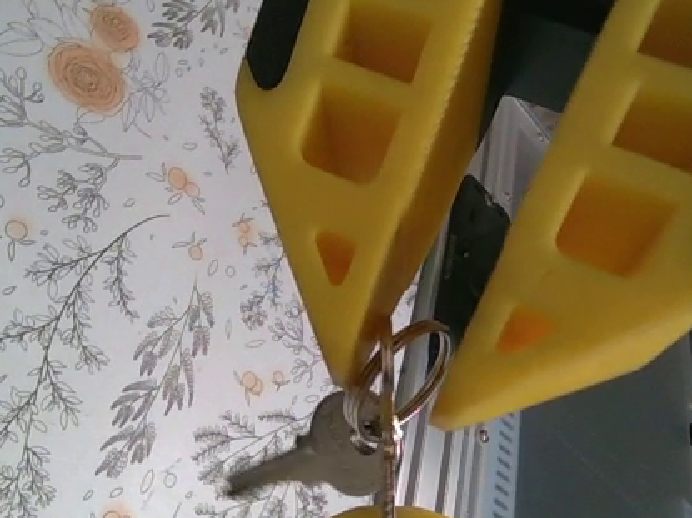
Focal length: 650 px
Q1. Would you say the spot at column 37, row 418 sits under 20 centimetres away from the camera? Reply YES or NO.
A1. NO

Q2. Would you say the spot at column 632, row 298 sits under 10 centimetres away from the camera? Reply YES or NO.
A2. YES

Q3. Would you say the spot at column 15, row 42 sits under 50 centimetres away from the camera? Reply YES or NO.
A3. YES

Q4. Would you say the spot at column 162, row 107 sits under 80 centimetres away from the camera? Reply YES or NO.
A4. YES

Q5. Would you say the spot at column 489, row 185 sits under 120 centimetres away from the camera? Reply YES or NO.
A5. YES

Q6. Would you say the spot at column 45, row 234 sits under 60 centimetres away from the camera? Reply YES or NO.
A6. YES

